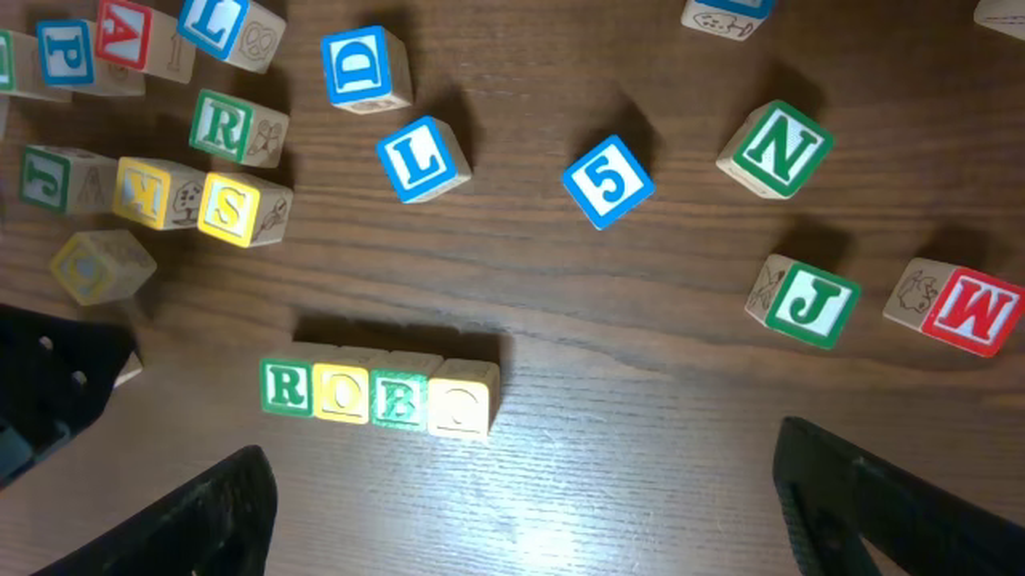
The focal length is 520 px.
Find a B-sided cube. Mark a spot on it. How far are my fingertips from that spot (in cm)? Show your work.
Where the fingertips would meet: pixel (506, 475), depth ≈ 9.5 cm
B-sided cube: pixel (364, 58), depth ≈ 23.1 cm
Forward = object depth - fingertip depth = 23.1 - 9.5 = 13.6 cm
Right of the fingertips ≈ -6.4 cm
Down from the fingertips ≈ -13.6 cm
Distance = √(forward² + right² + down²) = √(13.6² + (-6.4)² + (-13.6)²) = 20.3 cm
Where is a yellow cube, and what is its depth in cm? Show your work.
Location: (247, 205)
Edges: (235, 243), (252, 177)
Span in pixels = √((252 - 235)² + (243 - 177)²) = 68 px
True span ≈ 3.4 cm
Distance from the camera = focal length × true span / span in pixels = 520 × 3.4 / 68 = 26.0 cm
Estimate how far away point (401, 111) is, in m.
0.262
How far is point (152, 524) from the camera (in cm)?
6.7
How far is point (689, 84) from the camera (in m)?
0.238
